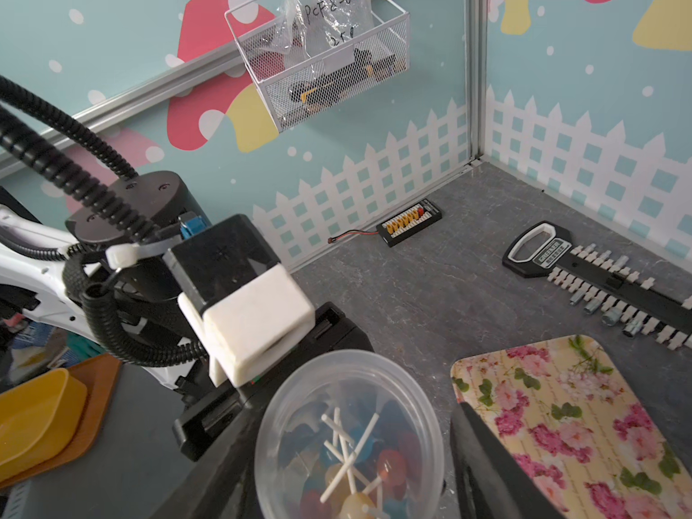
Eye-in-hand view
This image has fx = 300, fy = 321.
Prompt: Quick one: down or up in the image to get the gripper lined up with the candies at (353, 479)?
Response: down

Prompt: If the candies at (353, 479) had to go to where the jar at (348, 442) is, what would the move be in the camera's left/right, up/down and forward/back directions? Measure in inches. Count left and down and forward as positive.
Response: (0.1, -0.3, 0.2)

